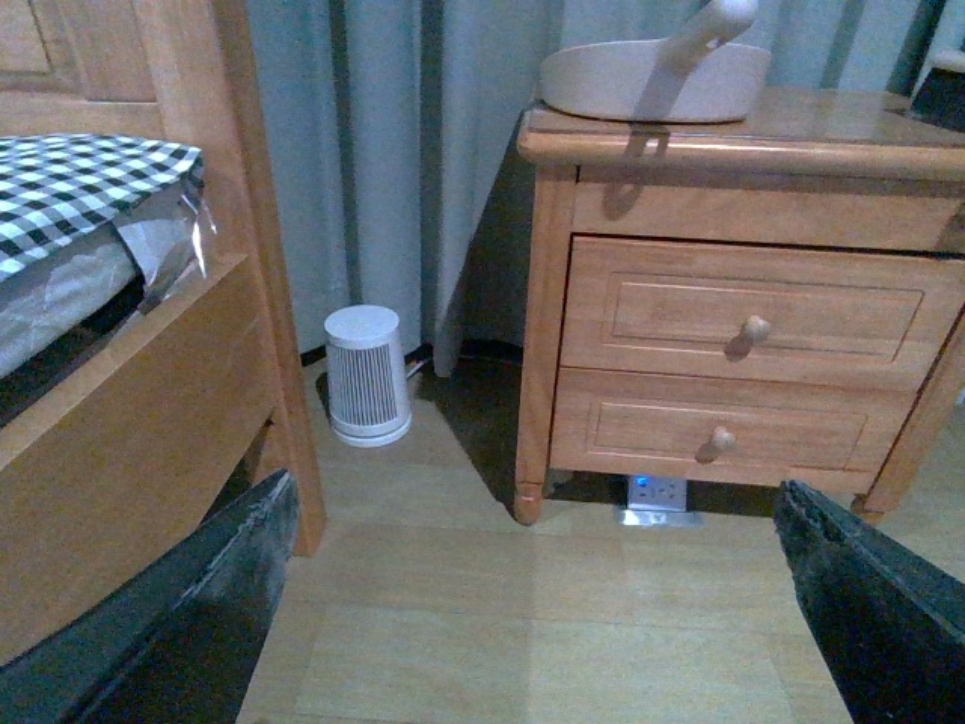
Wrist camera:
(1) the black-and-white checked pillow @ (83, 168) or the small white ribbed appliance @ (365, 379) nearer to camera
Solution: black-and-white checked pillow
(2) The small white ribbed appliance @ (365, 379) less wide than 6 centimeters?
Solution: No.
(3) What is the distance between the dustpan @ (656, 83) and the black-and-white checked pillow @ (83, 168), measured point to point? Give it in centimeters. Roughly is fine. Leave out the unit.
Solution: 45
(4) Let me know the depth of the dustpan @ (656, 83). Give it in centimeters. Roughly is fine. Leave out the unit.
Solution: 53
